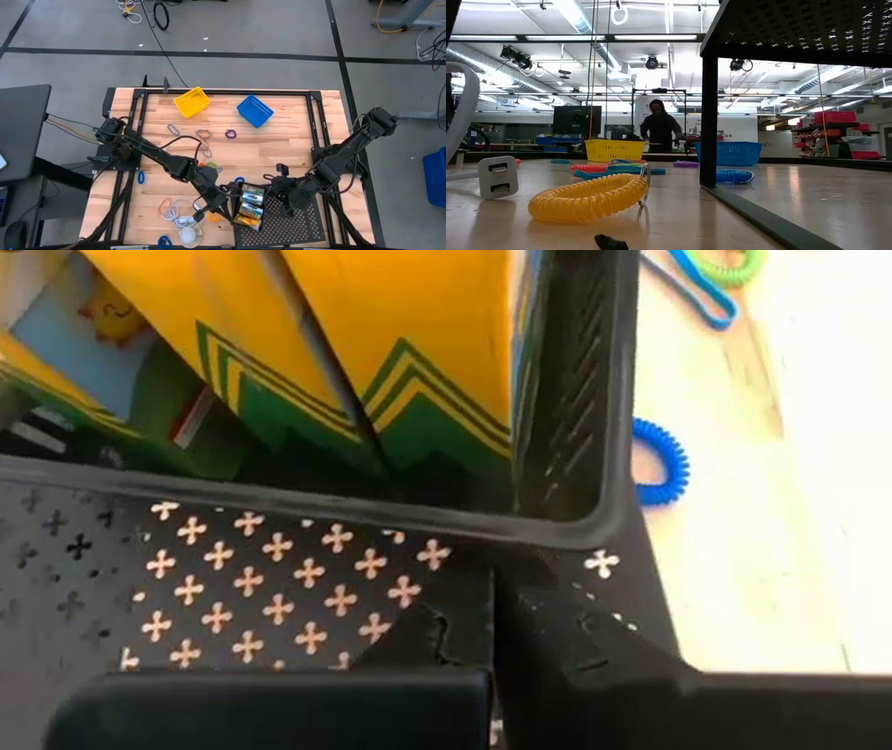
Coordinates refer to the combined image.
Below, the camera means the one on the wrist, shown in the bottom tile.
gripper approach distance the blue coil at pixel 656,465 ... 0.168 metres
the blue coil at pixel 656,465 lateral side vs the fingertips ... right
